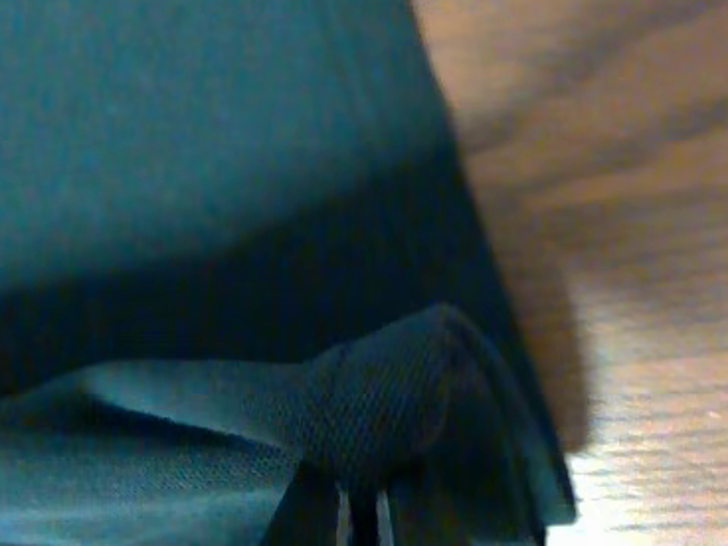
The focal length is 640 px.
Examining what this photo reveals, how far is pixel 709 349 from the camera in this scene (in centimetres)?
13.7

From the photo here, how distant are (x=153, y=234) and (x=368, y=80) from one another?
0.069 metres

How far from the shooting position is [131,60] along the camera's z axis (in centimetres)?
16.6

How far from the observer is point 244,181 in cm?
16.0

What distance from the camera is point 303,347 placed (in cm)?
16.0

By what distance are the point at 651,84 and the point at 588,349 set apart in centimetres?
5.9

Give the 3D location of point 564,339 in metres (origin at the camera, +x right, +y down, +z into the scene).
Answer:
(0.045, 0.015, 0.146)

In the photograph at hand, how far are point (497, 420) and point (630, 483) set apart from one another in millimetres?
33

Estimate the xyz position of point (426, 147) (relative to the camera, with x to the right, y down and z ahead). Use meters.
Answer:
(0.015, -0.029, 0.148)

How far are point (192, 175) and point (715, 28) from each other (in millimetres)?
124

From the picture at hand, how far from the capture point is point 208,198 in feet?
0.536

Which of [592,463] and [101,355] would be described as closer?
[592,463]

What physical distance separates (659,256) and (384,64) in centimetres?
7.5

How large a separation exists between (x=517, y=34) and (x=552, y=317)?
0.210ft

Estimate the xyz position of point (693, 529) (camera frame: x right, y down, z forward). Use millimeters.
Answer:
(72, 56, 142)

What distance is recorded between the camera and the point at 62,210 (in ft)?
0.577

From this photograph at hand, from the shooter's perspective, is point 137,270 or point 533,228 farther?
point 137,270

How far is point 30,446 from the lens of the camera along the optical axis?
0.167m

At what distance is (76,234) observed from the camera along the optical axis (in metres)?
0.175

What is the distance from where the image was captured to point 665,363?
140mm
